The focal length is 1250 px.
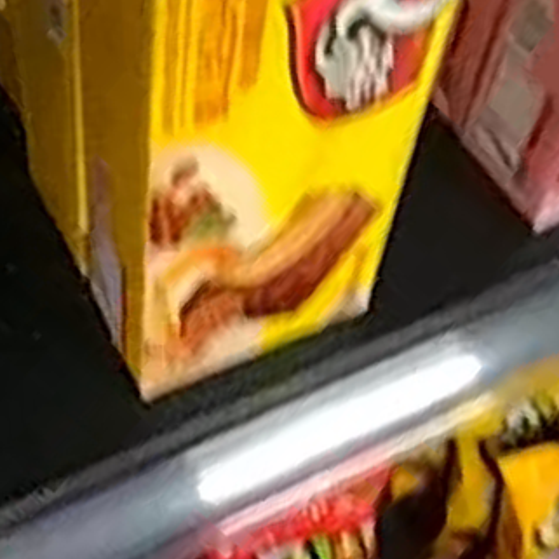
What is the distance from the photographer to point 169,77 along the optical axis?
35.3 centimetres

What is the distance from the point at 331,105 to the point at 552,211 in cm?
20.1

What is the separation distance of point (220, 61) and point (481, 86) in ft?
0.740

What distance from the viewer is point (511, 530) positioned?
100.7cm

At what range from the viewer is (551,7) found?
502 mm

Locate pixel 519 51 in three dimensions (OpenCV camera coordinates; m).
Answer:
(0.101, -0.096, 0.526)

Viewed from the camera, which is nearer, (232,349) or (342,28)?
(342,28)

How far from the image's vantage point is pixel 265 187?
0.420m

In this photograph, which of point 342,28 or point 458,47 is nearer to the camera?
point 342,28

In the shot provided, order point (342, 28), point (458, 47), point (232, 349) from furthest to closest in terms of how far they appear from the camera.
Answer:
point (458, 47) → point (232, 349) → point (342, 28)

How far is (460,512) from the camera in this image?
3.555 ft

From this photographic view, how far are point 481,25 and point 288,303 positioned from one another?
0.158m

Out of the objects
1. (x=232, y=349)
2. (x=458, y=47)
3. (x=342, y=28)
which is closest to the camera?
(x=342, y=28)

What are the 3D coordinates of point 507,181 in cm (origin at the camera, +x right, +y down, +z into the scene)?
(10.2, -4.4, 56.5)

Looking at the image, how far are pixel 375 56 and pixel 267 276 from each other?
108mm

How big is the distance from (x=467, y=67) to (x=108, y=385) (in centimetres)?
28.9

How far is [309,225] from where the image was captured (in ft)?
1.489

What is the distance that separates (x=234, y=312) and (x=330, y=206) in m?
0.062

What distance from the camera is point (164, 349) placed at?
48.1cm

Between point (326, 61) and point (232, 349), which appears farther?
point (232, 349)

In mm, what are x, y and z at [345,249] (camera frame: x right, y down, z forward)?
(26, -12, 485)

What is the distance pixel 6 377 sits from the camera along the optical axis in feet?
2.335

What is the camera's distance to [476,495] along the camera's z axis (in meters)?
1.067
